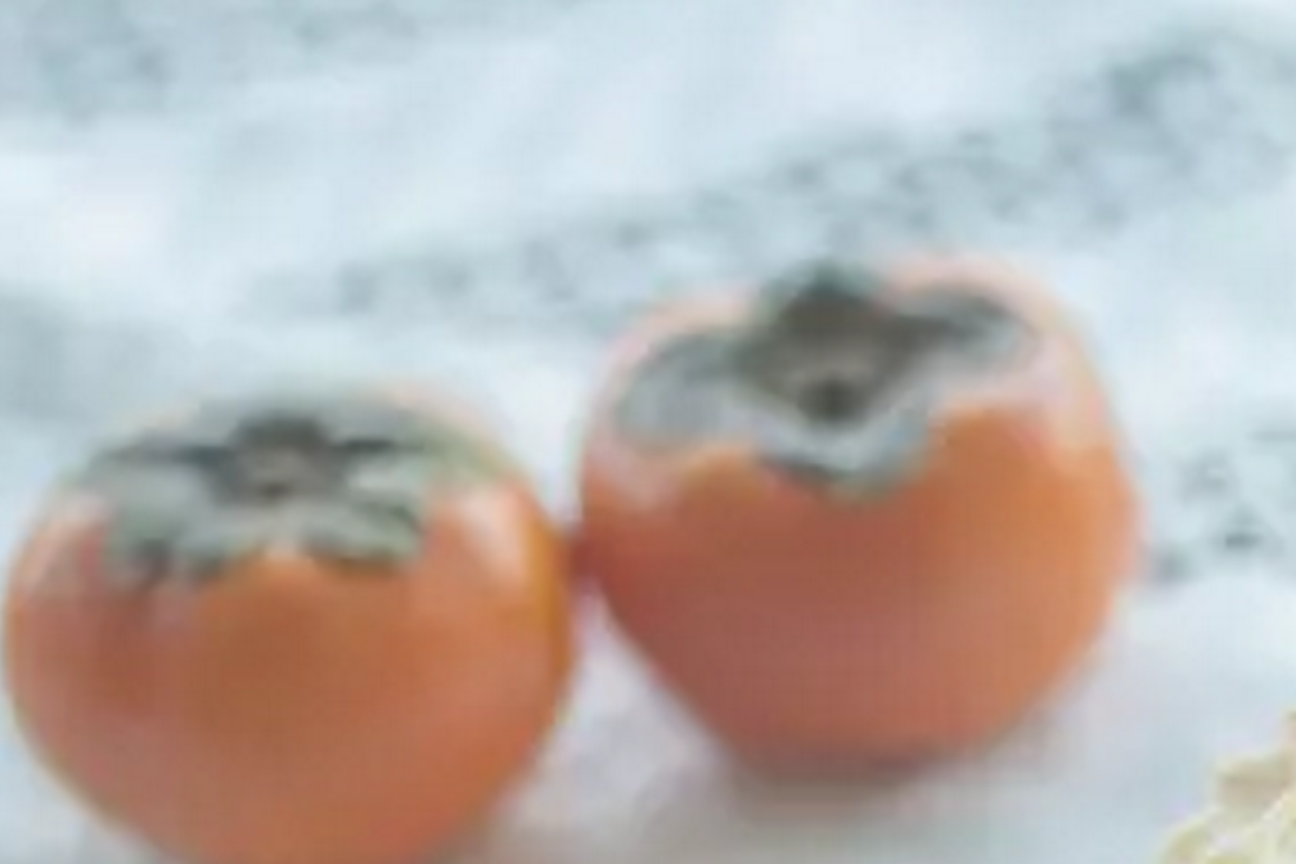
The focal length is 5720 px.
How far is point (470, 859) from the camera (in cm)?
77.8
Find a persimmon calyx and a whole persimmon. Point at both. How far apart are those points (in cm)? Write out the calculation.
Persimmon calyx: pixel (825, 375), depth ≈ 79.5 cm
Whole persimmon: pixel (295, 635), depth ≈ 74.9 cm
Difference across the image ≈ 7.9 cm
Depth difference = 79.5 - 74.9 = 4.6 cm
Total distance = sqrt(difference across the image^2 + depth difference^2) = sqrt(7.9^2 + 4.6^2) = 9.1 cm
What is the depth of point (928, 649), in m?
0.770
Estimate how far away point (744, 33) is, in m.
0.963
